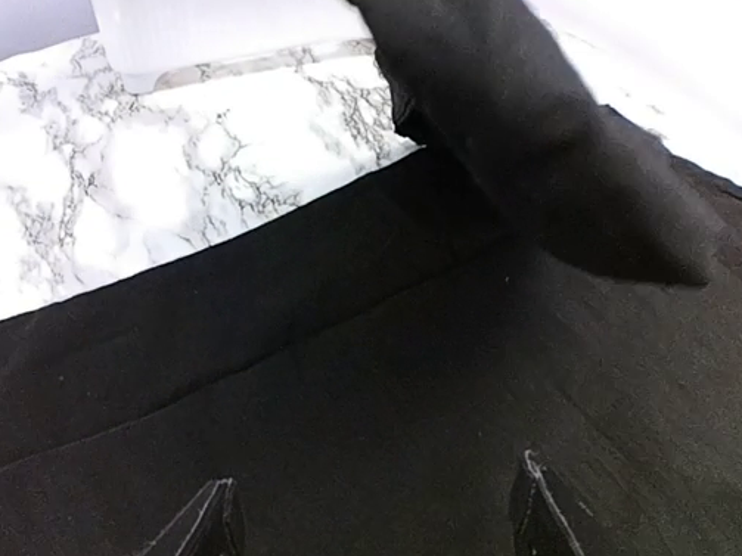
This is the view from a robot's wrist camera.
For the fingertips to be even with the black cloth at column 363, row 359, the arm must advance 13.1 cm.
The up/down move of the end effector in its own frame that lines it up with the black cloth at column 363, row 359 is 6.5 cm down.
